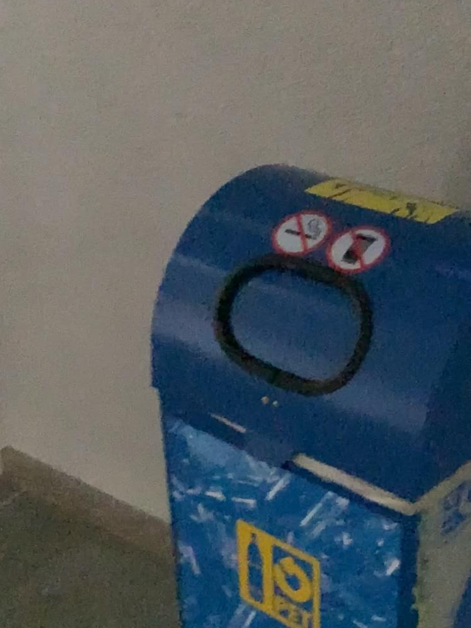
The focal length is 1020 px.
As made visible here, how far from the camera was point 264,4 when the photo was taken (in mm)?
1583

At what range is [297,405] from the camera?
1059mm

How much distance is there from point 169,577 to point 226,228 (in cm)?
126

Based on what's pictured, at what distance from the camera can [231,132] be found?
1.73m

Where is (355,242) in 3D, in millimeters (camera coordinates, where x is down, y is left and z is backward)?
(-75, -127, -1074)

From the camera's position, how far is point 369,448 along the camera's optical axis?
39.5 inches

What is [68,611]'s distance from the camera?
2.14 m

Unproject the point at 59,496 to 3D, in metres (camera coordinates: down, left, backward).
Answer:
(0.44, 0.43, -2.48)

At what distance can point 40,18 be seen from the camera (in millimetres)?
1923

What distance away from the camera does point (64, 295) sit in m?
2.20

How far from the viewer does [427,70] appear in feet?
4.74

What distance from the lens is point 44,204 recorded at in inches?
83.7

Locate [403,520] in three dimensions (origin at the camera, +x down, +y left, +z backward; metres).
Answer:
(0.21, -0.17, -1.02)
